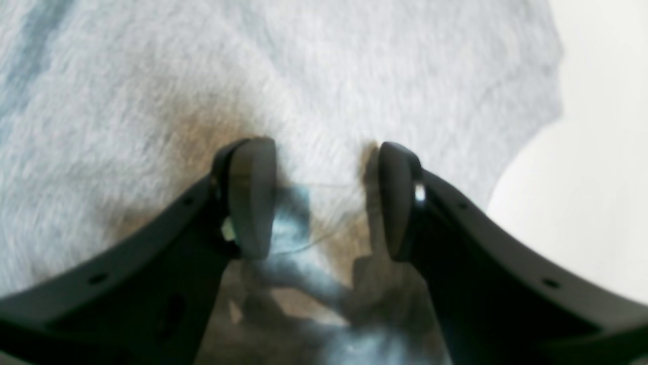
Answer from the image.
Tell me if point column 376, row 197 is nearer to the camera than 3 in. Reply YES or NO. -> NO
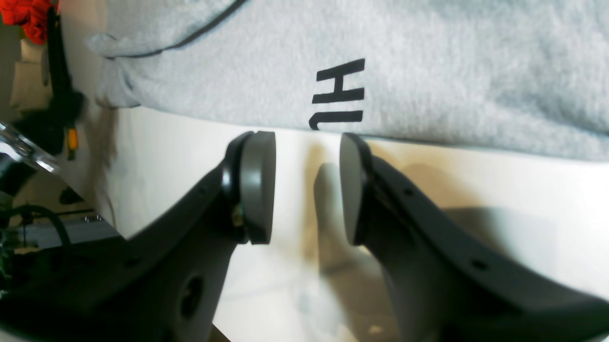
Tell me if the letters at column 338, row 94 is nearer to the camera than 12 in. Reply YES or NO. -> YES
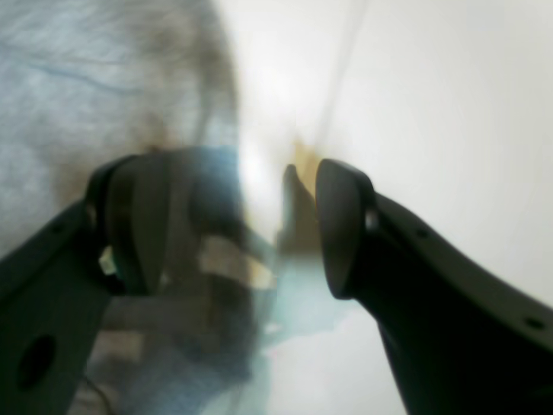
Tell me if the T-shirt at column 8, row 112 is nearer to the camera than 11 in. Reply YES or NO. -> YES
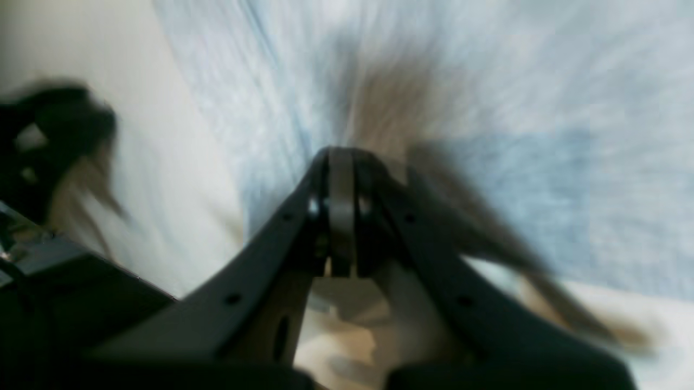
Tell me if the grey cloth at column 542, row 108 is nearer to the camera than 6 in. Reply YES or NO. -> YES
